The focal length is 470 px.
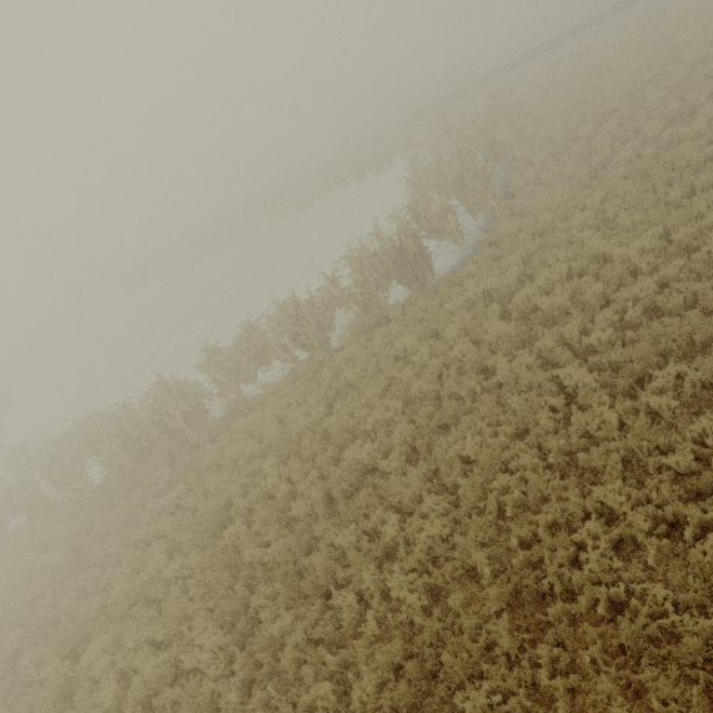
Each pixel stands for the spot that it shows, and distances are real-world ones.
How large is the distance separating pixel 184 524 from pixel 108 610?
2585 mm

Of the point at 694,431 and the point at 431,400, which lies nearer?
the point at 694,431

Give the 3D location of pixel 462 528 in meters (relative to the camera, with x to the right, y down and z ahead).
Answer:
(1.72, 2.78, 7.48)

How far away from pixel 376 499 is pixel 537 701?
14.4ft

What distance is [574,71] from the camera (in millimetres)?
23031

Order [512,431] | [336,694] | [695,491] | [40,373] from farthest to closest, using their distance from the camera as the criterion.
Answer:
[40,373], [512,431], [336,694], [695,491]

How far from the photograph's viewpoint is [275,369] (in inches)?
707

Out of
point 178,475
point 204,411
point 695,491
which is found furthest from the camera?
point 204,411

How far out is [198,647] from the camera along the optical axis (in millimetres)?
9465

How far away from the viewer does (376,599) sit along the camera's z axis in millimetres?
7763

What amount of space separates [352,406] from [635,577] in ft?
24.8

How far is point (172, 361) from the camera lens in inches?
1066

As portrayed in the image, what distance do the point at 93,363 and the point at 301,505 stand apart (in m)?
33.3

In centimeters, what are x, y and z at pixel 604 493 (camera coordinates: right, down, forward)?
(362, 200, 665)

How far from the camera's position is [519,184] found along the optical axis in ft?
54.7

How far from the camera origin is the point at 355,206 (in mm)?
29508

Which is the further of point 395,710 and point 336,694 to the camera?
point 336,694

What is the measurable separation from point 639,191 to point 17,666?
20.5 metres

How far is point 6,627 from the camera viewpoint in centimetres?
1352

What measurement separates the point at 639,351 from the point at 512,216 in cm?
864

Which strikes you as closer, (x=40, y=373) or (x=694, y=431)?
(x=694, y=431)

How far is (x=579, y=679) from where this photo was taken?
18.7 feet
